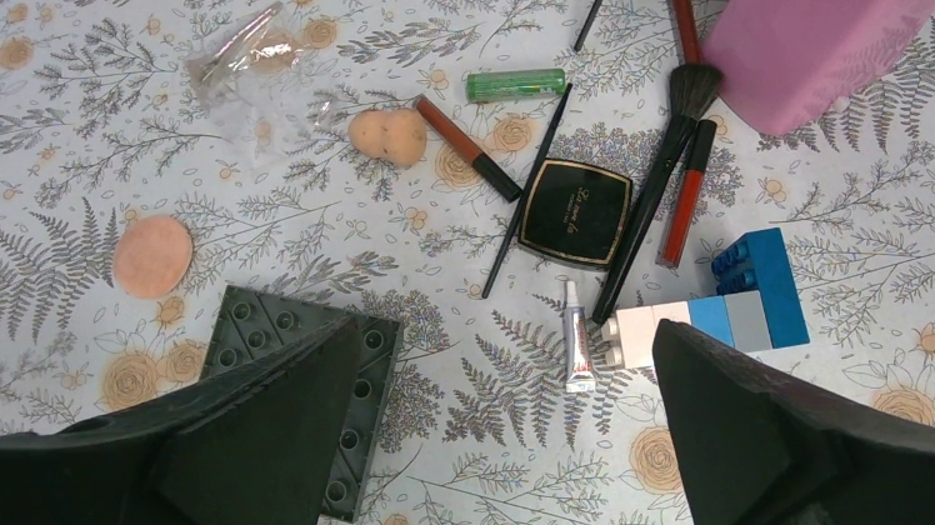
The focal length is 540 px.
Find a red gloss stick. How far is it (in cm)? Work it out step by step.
Location: (698, 154)
Edges: (667, 266), (707, 121)
Size in the image = sqrt((707 - 667)^2 + (266 - 121)^2) = 150 px
Actual size ≈ 10.3 cm
Depth = focal length * actual size / size in the image = 540 * 10.3 / 150 = 37.1 cm
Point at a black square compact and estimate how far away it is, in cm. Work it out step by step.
Location: (576, 200)
Edges: (527, 199), (623, 226)
Size in the image = sqrt((623 - 527)^2 + (226 - 199)^2) = 100 px
Actual size ≈ 6.5 cm
Depth = focal length * actual size / size in the image = 540 * 6.5 / 100 = 35.1 cm
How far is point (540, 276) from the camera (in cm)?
36.1
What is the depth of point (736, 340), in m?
0.281
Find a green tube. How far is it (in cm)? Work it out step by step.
Location: (521, 84)
Edges: (466, 88), (565, 82)
Size in the image = sqrt((565 - 466)^2 + (88 - 82)^2) = 99 px
Actual size ≈ 6.9 cm
Depth = focal length * actual size / size in the image = 540 * 6.9 / 99 = 37.6 cm
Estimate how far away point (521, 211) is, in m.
0.357
